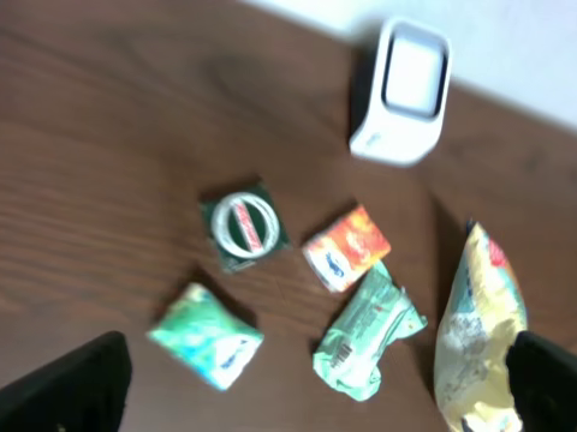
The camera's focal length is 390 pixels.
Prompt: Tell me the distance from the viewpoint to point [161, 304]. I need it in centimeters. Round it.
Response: 33cm

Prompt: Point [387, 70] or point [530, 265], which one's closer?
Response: point [387, 70]

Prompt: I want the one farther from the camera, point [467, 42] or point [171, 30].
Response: point [467, 42]

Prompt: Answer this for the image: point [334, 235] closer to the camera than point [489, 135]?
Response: yes

